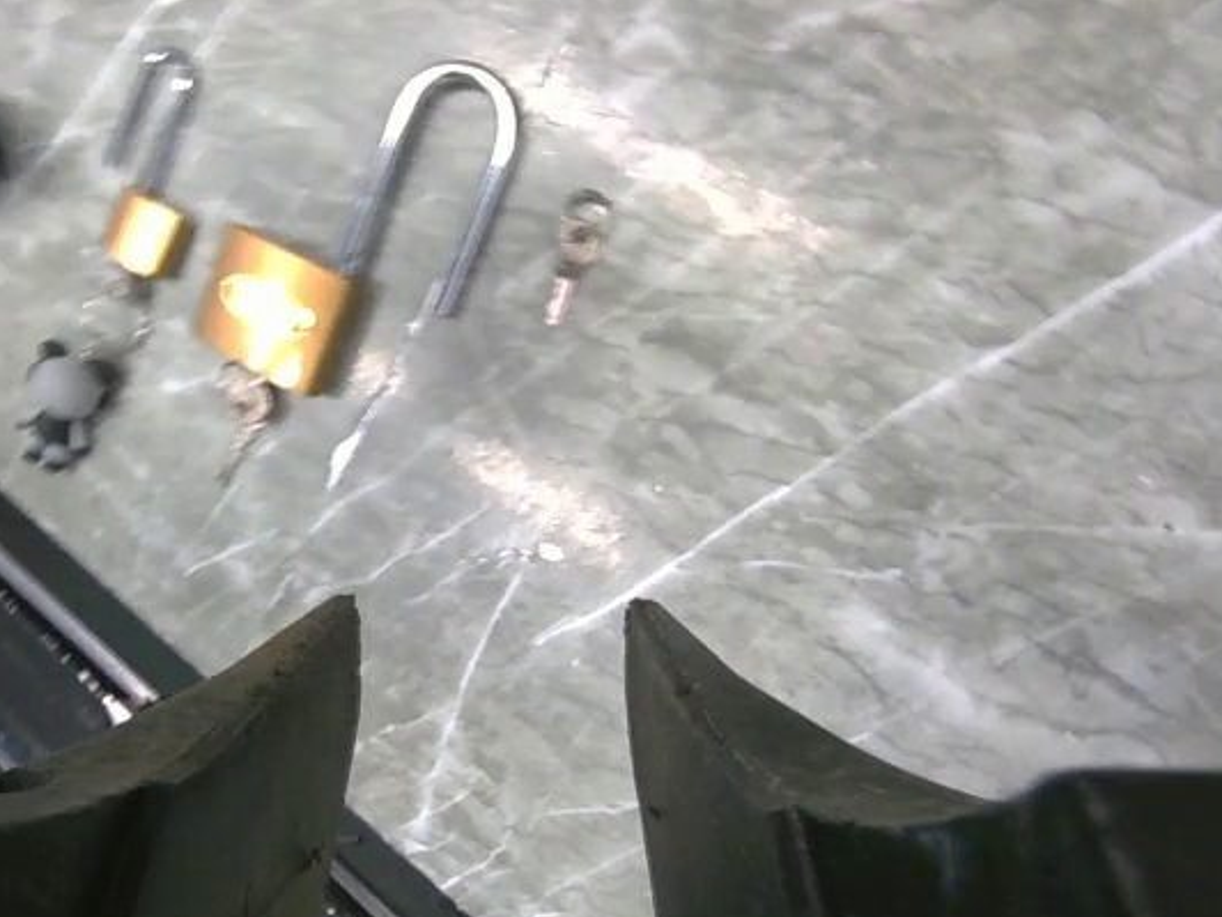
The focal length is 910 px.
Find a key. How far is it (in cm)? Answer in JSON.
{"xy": [589, 210], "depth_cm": 29.1}
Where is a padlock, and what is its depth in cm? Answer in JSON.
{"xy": [145, 240], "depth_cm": 34.5}
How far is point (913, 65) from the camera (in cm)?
25.1
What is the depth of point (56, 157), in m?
0.374
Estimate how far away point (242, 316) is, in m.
0.327
